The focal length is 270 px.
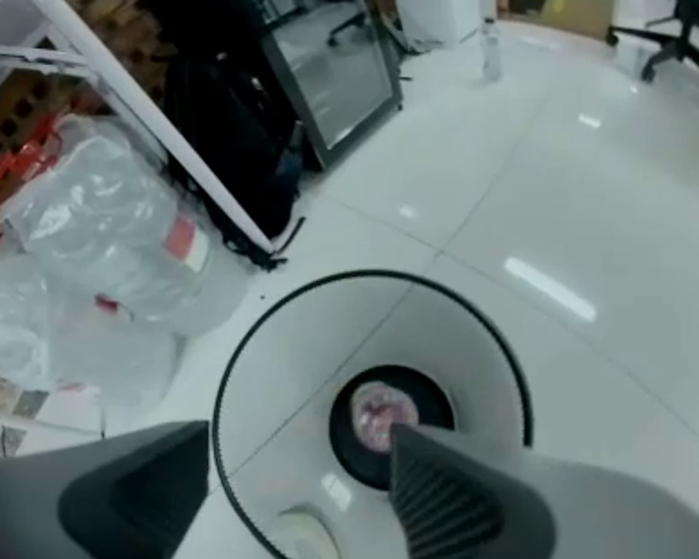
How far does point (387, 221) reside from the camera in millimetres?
598

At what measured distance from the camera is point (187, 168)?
1.330 ft

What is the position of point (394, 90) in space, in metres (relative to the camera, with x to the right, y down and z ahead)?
(0.155, -0.570, 0.756)

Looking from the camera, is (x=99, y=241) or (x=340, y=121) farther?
(x=340, y=121)

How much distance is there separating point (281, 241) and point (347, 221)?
17.2 centimetres

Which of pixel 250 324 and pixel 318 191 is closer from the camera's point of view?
pixel 250 324

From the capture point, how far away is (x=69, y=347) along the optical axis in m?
0.305

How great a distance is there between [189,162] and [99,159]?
0.154m

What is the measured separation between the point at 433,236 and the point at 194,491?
552 millimetres

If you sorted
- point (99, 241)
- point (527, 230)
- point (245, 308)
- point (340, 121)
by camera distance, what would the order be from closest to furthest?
1. point (99, 241)
2. point (527, 230)
3. point (245, 308)
4. point (340, 121)

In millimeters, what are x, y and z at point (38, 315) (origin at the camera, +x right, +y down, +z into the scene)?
(-499, 52, 263)

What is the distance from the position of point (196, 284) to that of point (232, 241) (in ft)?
0.481

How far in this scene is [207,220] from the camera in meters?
0.538

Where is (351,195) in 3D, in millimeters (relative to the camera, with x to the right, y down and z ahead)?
(8, -210, 672)

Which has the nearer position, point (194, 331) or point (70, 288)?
point (70, 288)

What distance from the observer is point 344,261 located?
576 millimetres

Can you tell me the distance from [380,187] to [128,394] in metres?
0.756

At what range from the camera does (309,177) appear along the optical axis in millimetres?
760

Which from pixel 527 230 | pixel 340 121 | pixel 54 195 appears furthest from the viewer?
pixel 340 121

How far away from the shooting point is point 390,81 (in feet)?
2.395

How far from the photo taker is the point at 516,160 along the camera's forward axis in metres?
0.592

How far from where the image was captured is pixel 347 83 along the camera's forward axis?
2.089 ft

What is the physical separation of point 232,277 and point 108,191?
0.318 meters
